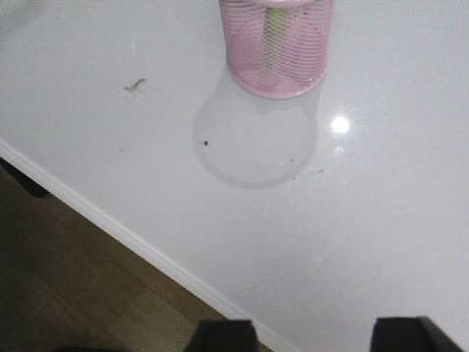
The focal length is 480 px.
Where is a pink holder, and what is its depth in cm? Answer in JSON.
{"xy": [277, 38], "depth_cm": 31.8}
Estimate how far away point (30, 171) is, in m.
0.35
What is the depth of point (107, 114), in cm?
36.9
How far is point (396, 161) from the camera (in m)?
0.36
